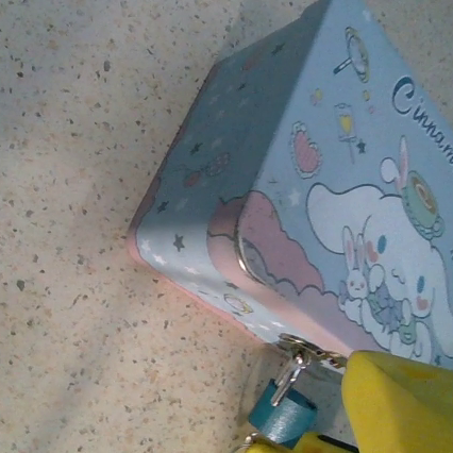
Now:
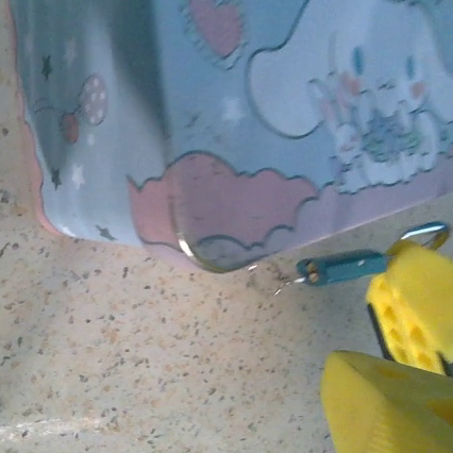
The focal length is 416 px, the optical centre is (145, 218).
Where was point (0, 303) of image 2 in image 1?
[71, 340]
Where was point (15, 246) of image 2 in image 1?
[85, 297]
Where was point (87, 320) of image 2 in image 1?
[134, 361]
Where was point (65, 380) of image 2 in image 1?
[113, 408]
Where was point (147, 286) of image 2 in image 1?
[183, 337]
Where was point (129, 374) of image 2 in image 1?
[164, 411]
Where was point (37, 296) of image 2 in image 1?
[98, 337]
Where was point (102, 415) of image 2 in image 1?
[141, 443]
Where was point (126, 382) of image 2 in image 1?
[161, 417]
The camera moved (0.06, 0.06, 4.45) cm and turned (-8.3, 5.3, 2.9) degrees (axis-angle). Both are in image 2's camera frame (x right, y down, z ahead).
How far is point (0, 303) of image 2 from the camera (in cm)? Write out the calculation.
In image 1: (71, 340)
Lens distortion: small
Without the rotation = (71, 340) rotated by (8.3, -5.3, -2.9) degrees = (38, 283)
Parallax in x = 38 - 0 = 38 px
Pixels from centre = 38 - 145 = -107 px
Depth = (focal length * move right - pixels from centre * move ahead) / parallax = (416 * 0.06 - (-107) * 4.45) / 38 = (24.96 - (-476.15)) / 38 = 501.11 / 38 = 13.2 cm
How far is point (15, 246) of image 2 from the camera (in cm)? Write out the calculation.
In image 1: (85, 297)
Lens distortion: small
Without the rotation = (85, 297) rotated by (8.3, -5.3, -2.9) degrees = (49, 241)
Parallax in x = 49 - 15 = 34 px
Pixels from centre = 49 - 145 = -96 px
Depth = (focal length * move right - pixels from centre * move ahead) / parallax = (416 * 0.06 - (-96) * 4.45) / 34 = (24.96 - (-427.2)) / 34 = 452.16 / 34 = 13.3 cm
